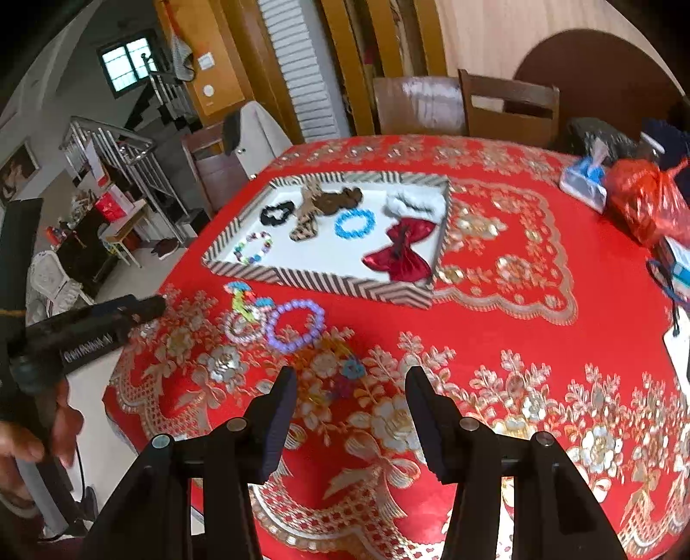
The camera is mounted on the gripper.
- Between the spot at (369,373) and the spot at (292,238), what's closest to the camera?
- The spot at (369,373).
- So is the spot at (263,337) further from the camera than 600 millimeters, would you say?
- No.
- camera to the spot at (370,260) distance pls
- Roughly 314 millimeters.
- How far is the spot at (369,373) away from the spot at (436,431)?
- Roughly 169 millimeters.
